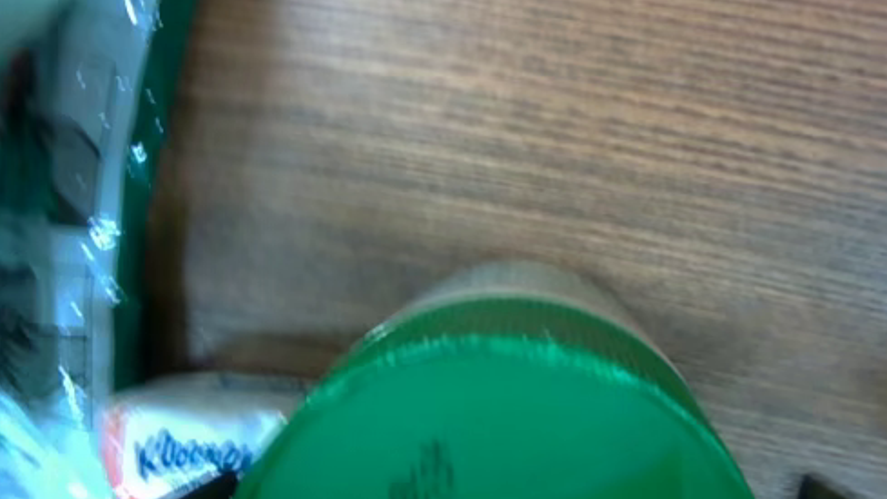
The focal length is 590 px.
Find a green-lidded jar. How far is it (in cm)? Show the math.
Pixel: (488, 450)
Edges: (278, 437), (717, 437)
Size in pixels = 717 − 278 = 439 px
Real size ≈ 4.9 cm
Distance = focal length × real size ÷ size in pixels = 590 × 4.9 ÷ 439 = 6.6 cm
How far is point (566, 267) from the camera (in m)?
0.147
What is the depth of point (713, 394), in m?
0.150
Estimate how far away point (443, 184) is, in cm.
14.6
